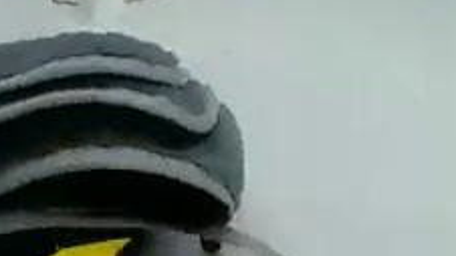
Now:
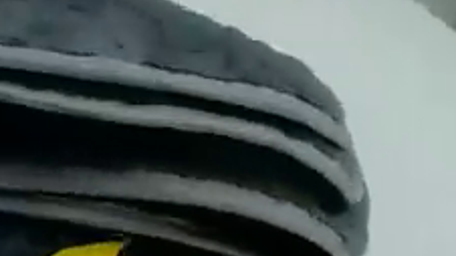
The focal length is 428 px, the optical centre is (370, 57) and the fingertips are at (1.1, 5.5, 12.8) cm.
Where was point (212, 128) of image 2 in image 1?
[34, 107]
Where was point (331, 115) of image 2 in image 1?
[147, 60]
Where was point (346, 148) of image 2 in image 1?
[177, 84]
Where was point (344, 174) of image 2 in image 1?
[174, 106]
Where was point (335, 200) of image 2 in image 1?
[176, 133]
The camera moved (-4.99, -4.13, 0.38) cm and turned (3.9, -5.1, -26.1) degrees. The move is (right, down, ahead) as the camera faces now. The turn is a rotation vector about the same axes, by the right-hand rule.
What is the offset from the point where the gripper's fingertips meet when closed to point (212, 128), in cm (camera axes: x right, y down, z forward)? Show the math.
In image 1: (34, 107)
Lens distortion: too large to triangulate
Estimated depth ≈ 11.0 cm
Right of the camera ≈ -4.3 cm
Down from the camera ≈ 1.9 cm
Offset = (right, down, depth) - fingertips = (-4.3, 1.9, 11.0) - (1.1, 5.5, 12.8) = (-5.4, -3.6, -1.8) cm
Between the fingers? no
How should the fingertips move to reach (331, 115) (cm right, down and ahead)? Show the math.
In image 1: (147, 60)
Lens distortion: too large to triangulate
Estimated depth ≈ 13.6 cm
Right of the camera = (x - centre x) · depth / focal length = (331 - 370) · 13.6 / 428 = -1.2 cm
Down from the camera = (y - centre y) · depth / focal length = (115 - 57) · 13.6 / 428 = 1.8 cm
Offset = (right, down, depth) - fingertips = (-1.2, 1.8, 13.6) - (1.1, 5.5, 12.8) = (-2.3, -3.7, 0.8) cm
Between the fingers? no
